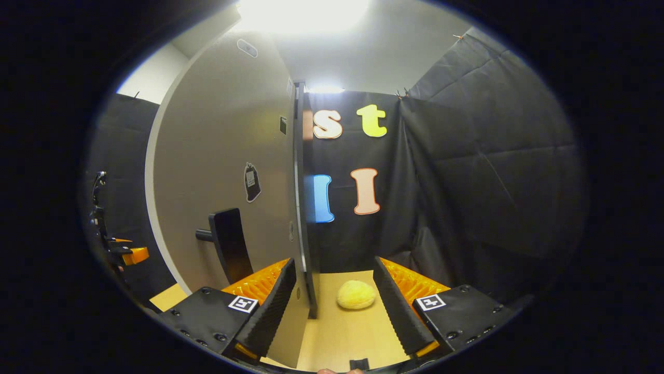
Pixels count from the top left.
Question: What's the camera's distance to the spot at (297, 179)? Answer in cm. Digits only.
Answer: 36.7

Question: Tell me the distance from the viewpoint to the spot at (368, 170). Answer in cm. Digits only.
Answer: 96.3

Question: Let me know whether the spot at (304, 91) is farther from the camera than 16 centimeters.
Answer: yes

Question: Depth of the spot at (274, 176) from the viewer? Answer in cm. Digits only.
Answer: 26.3

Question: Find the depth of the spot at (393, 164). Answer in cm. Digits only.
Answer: 98.6

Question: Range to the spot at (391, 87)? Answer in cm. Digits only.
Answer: 99.5

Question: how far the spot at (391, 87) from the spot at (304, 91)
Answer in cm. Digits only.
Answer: 103.4

